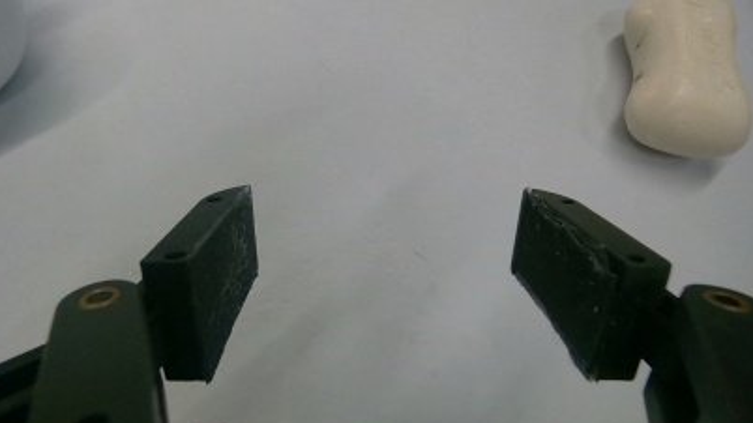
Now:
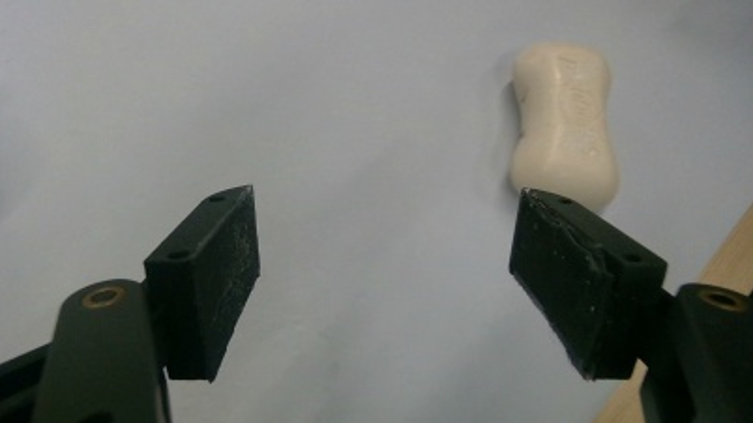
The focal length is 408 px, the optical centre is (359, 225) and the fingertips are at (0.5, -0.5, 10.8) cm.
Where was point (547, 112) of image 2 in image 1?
[672, 50]
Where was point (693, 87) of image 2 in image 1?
out of view
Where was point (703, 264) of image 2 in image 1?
out of view
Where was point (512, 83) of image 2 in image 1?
[621, 35]
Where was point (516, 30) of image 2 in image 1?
out of view
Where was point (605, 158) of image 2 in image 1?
[741, 96]
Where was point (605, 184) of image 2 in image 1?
[740, 122]
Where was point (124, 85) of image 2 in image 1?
out of view
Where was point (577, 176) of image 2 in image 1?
[710, 113]
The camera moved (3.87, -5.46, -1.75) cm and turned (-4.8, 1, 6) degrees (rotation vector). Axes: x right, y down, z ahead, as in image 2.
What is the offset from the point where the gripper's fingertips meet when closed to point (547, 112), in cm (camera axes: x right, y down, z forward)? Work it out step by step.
Same point in image 1: (672, 50)
Lens distortion: small
With the camera's turn undone = (672, 50) rotated by (4.8, -1, -6) degrees = (652, -22)
Shift in y = -22 - 112 = -134 px
Pixels from centre = -22 - 225 = -247 px
Depth = (focal length × move down - pixels from centre × move ahead) / shift = (408 × (-5.46) - (-247) × (-1.75)) / (-134) = (-2227.68 - 432.25) / (-134) = -2659.93 / (-134) = 19.9 cm
Right of the camera = (x - centre x) × depth / focal length = (547 - 359) × 19.9 / 408 = 9.2 cm
Down from the camera = (y - centre y) × depth / focal length = (112 - 225) × 19.9 / 408 = -5.5 cm
Offset = (right, down, depth) - fingertips = (9.2, -5.5, 19.9) - (0.5, -0.5, 10.8) = (8.7, -5.0, 9.1) cm
Between the fingers? no
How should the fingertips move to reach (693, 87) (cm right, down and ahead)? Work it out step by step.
Same point in image 1: out of view, so can't triangulate
Depth ≈ 24.0 cm
Right of the camera ≈ 19.9 cm
Down from the camera ≈ -8.2 cm
Offset = (right, down, depth) - fingertips = (19.9, -8.2, 24.0) - (0.5, -0.5, 10.8) = (19.4, -7.7, 13.2) cm
Between the fingers? no
